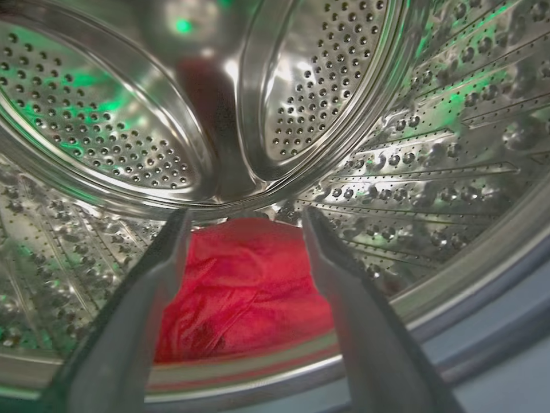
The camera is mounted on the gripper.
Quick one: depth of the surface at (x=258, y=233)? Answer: I'd say 240 mm.
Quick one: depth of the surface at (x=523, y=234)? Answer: I'd say 139 mm.
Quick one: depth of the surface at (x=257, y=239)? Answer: I'd say 235 mm.
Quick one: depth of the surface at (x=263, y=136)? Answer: I'd say 402 mm.
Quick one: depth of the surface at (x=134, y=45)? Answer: I'd say 298 mm.
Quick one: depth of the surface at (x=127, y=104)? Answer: I'd say 329 mm.
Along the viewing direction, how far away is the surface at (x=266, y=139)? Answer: Depth: 407 mm.
